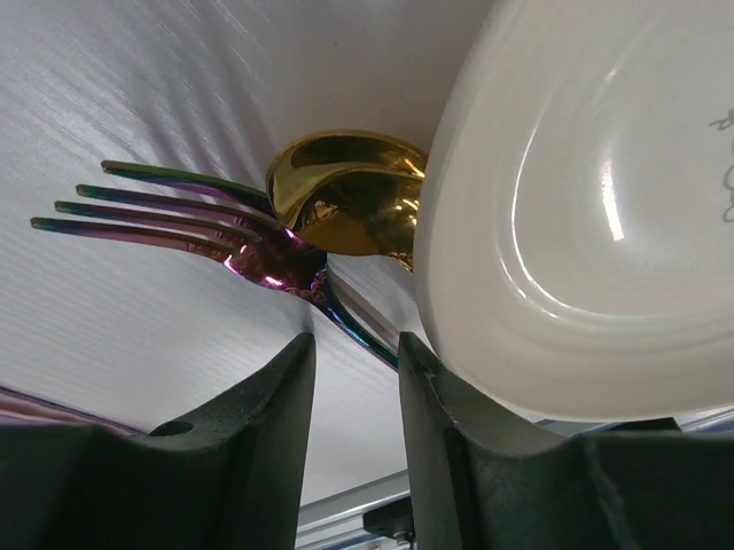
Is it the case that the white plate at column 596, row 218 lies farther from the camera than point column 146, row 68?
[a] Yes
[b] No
[a] Yes
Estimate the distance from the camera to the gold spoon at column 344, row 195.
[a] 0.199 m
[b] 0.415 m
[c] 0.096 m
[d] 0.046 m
[c] 0.096 m
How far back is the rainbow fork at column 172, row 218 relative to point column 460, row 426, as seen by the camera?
0.028 m.
